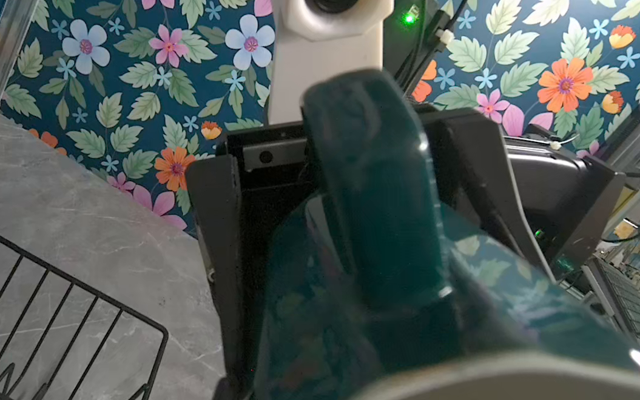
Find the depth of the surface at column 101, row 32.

66.9 cm

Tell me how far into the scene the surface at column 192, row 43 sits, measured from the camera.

69.0 cm

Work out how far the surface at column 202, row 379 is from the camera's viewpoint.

54.4 cm

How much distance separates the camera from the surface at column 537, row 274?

8.6 cm

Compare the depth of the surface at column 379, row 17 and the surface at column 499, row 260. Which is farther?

The surface at column 379, row 17

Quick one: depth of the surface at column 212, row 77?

71.4 cm

